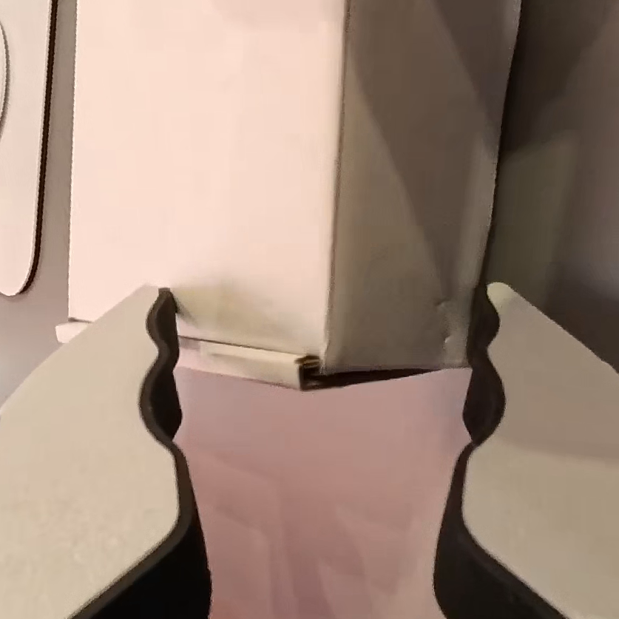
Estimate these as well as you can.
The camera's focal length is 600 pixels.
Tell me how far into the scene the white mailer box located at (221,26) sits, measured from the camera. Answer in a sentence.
The white mailer box located at (221,26) sits about 12.9 centimeters away.
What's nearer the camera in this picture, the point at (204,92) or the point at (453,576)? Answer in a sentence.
The point at (453,576) is the nearer one.
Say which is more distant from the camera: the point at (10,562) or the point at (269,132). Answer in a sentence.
The point at (269,132) is the farther one.
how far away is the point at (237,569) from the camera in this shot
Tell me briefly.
20.6 centimeters, roughly.
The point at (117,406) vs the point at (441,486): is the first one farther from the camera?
No
